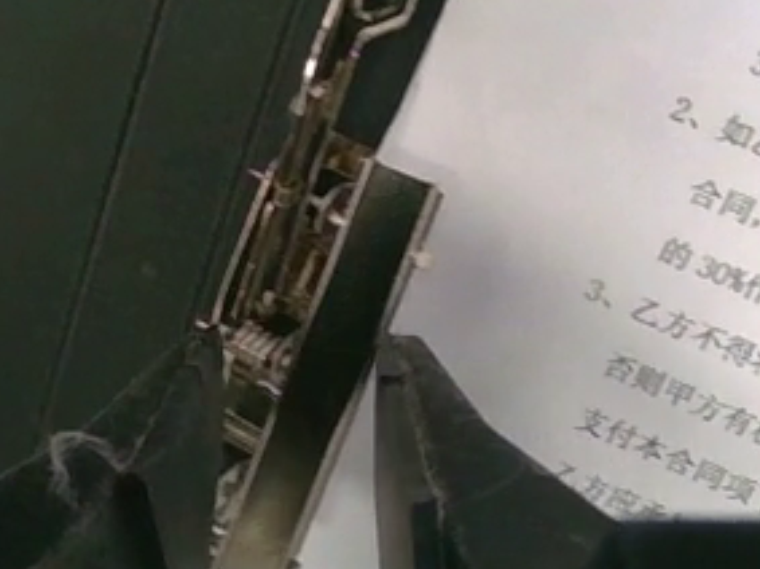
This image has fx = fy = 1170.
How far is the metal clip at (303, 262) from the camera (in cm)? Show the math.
Real span: about 2.4 cm
Opposite edges: (239, 237), (397, 299)
Apparent span = sqrt((397 - 239)^2 + (299 - 237)^2) = 170 px
Distance = focal length * real span / apparent span = 1170 * 2.4 / 170 = 16.5 cm
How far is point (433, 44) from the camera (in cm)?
15.8
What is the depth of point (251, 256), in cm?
16.5
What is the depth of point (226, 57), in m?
0.17
